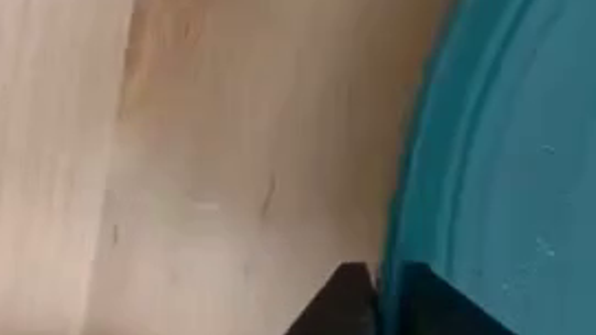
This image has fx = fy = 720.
> Verify: the spot at (588, 278) has smaller depth from the camera than the spot at (405, 292).
a: Yes
b: No
b
> Estimate the distance from the camera to the spot at (357, 203).
a: 0.118 m
b: 0.063 m
a
> Work out how far the spot at (108, 201) is from the camera's viewpoint.
a: 0.114 m
b: 0.226 m
a
> What's the straight distance from the spot at (539, 296) over to the spot at (12, 263)?
a: 0.088 m
b: 0.041 m
a
